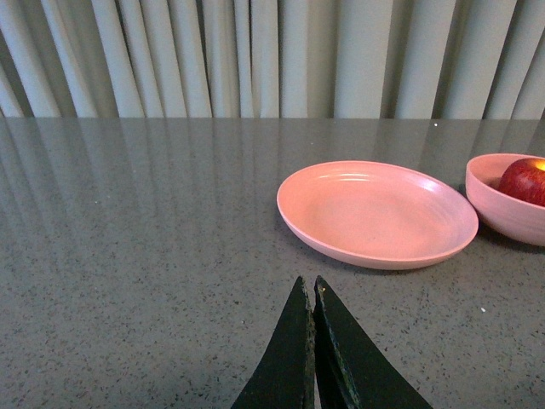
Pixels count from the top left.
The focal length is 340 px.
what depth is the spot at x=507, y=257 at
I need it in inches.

12.3in

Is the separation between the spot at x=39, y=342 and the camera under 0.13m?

no

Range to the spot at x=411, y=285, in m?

0.280m

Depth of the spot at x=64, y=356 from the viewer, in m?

0.221m

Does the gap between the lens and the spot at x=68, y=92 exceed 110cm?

no

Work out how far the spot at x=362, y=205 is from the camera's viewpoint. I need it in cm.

38.1cm

